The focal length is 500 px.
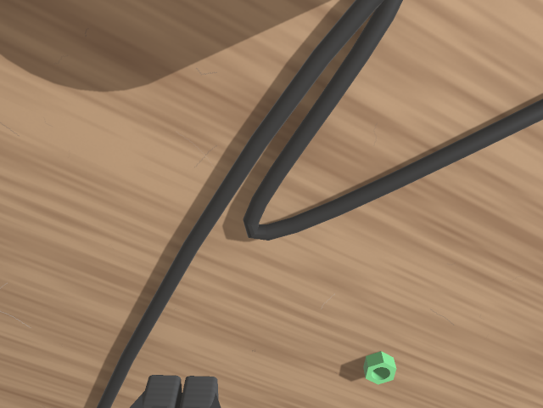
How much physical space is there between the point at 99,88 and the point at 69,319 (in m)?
0.11

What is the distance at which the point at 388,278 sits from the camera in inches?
8.12

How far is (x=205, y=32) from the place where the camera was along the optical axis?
6.13 inches

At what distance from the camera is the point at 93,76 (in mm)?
163

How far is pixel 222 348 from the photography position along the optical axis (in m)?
0.23

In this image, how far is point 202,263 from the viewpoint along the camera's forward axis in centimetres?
20.3

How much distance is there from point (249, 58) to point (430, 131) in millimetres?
67

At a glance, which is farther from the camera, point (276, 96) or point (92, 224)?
point (92, 224)

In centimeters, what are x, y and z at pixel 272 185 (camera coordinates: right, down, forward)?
(0.0, -0.6, 17.7)

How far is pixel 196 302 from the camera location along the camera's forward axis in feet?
0.70

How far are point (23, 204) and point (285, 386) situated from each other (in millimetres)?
143

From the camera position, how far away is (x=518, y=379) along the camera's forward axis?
0.24 m

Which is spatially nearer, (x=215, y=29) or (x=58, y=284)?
(x=215, y=29)

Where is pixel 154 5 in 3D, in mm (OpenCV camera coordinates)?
(-35, -60, 152)

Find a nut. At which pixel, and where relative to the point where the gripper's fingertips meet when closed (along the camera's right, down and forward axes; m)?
(377, 371), offset (0.070, 0.030, 0.110)

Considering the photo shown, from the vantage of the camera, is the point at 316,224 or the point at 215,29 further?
the point at 316,224

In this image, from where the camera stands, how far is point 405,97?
0.546 feet

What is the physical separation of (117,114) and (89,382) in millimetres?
139
